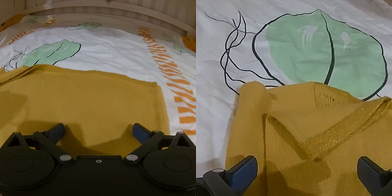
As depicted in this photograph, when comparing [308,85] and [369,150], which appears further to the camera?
[308,85]

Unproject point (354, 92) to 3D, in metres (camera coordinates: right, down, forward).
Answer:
(0.084, -0.008, 0.278)

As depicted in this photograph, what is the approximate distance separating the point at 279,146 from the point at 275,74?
0.378 ft

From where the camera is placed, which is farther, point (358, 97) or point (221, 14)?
point (221, 14)

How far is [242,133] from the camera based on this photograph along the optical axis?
180mm

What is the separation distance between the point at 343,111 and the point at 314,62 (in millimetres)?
113

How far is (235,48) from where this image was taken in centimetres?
29.0

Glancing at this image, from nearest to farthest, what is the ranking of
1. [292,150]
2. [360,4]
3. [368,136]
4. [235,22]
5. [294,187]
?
[294,187] < [292,150] < [368,136] < [235,22] < [360,4]

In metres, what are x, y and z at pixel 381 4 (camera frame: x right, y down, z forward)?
(0.311, -0.349, 0.638)

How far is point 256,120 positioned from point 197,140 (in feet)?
0.20

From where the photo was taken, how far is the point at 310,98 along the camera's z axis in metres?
0.25

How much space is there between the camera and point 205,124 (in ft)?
0.62

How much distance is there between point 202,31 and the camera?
0.30 metres

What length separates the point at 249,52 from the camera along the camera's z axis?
293 millimetres

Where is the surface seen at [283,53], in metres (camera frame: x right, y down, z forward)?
(-0.017, -0.070, 0.312)

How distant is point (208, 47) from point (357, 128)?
231mm

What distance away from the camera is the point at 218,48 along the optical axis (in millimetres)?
278

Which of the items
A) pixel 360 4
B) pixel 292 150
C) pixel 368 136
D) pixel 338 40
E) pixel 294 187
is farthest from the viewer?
pixel 360 4

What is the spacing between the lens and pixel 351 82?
0.958ft

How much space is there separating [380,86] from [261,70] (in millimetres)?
179

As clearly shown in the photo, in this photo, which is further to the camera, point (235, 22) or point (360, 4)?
point (360, 4)

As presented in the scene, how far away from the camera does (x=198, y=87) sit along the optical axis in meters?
0.22

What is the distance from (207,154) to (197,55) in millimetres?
150
